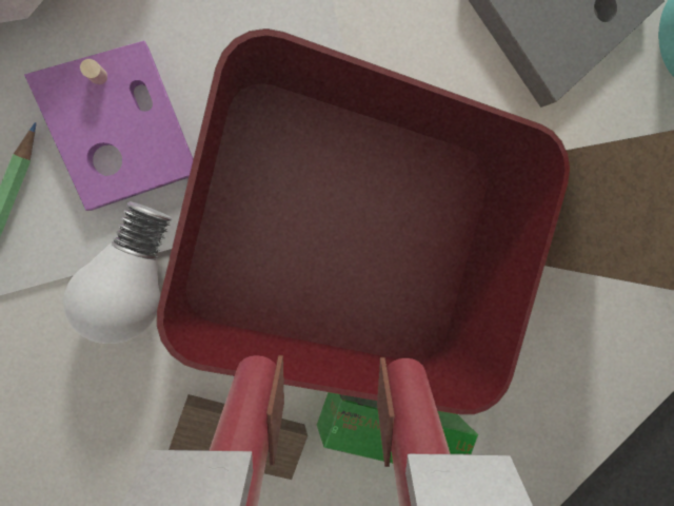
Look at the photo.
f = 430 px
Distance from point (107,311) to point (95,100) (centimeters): 12.2
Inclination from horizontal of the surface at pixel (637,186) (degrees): 90
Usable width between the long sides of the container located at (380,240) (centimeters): 15.8
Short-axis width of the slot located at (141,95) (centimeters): 1.0
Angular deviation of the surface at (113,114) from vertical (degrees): 90
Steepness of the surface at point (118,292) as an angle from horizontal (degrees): 29
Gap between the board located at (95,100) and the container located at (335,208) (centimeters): 0.5
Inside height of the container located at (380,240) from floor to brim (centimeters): 7.8
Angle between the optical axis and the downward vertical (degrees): 13
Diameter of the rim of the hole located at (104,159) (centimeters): 1.9
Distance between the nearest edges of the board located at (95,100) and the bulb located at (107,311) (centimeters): 0.9
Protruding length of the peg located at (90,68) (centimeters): 1.3
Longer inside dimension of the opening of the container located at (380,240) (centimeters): 18.7
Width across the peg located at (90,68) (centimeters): 1.0
